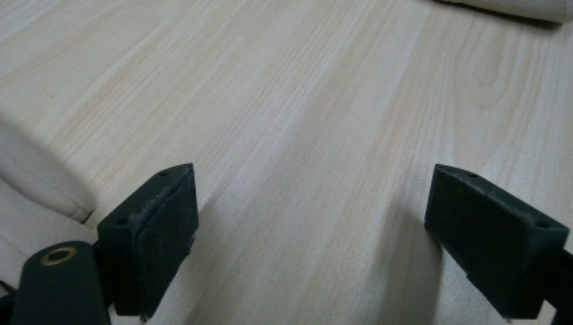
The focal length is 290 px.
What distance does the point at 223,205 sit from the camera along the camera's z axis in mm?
108

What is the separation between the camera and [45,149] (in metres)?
0.118

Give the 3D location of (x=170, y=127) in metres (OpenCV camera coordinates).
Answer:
(-0.049, -0.015, 0.124)

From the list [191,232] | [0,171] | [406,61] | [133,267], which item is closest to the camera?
[133,267]

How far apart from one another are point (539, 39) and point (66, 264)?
0.699 ft

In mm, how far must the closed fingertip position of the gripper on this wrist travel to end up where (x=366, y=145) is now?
28

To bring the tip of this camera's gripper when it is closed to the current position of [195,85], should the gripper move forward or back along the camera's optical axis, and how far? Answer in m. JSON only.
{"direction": "forward", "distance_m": 0.021}

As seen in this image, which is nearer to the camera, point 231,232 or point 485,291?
point 485,291

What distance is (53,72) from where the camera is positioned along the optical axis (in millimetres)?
138

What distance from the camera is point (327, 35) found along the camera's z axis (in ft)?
0.495

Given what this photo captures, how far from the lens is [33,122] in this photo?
0.124 meters

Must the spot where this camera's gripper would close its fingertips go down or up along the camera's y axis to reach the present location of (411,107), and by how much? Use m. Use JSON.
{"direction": "up", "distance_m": 0.032}

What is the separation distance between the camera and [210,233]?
0.103 m

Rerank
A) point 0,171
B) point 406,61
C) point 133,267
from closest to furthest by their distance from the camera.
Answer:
point 133,267, point 0,171, point 406,61

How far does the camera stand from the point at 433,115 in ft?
0.417

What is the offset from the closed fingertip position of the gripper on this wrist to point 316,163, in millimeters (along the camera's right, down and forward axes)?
(2, -7, 3)

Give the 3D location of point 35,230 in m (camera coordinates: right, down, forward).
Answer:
(-0.078, 0.021, 0.091)

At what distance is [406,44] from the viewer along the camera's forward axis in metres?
0.148

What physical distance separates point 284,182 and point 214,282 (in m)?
0.043

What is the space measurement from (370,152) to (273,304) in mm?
67

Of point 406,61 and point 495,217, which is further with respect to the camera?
point 406,61

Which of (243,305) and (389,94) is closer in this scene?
(243,305)

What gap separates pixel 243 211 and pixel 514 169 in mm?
107

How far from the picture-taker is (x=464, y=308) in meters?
0.093

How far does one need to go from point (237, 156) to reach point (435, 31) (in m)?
0.123

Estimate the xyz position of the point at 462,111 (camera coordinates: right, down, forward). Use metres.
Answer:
(0.077, -0.022, 0.128)

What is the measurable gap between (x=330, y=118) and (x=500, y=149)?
71 mm
